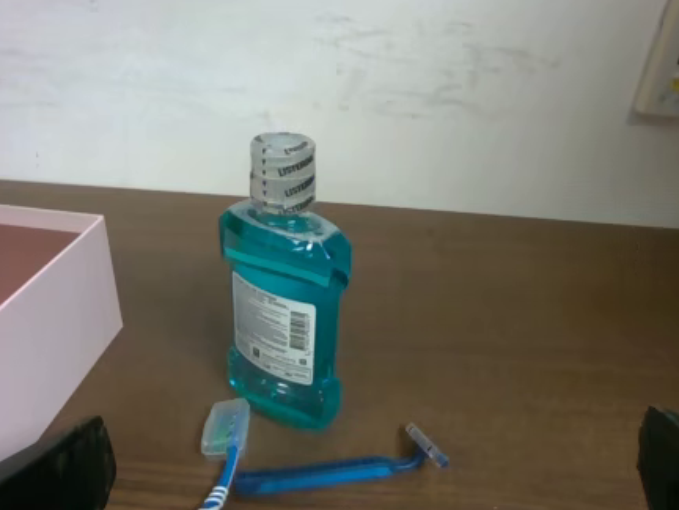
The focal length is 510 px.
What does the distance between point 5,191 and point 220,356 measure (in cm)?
39.5

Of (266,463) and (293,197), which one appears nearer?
(293,197)

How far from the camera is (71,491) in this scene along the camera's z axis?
8.3 centimetres

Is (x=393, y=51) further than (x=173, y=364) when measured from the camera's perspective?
Yes

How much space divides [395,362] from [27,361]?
0.233 meters

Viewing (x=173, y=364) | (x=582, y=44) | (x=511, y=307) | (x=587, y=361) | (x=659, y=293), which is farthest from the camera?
(x=582, y=44)

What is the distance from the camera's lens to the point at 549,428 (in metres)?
0.330

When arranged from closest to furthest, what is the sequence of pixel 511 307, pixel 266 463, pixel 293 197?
1. pixel 293 197
2. pixel 266 463
3. pixel 511 307

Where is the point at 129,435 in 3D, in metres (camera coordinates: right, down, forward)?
(-0.124, 0.107, 0.305)

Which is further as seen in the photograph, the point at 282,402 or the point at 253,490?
the point at 282,402

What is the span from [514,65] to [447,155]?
4.76 inches

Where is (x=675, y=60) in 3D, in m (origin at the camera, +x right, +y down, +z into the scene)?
(0.363, -0.210, 0.534)

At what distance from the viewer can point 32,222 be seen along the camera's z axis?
1.137ft

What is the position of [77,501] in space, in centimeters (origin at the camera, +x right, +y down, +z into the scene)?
(-4.3, 4.1, 8.5)

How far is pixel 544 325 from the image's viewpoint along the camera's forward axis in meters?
0.437

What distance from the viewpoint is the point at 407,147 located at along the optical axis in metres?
0.598

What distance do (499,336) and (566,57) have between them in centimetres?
33.0

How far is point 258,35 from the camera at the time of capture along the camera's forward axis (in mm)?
539

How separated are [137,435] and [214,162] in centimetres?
37.4

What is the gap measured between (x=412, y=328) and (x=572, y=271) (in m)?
0.218

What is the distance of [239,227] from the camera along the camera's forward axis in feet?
0.870

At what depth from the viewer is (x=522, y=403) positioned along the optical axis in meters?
0.349

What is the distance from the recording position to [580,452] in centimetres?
31.5
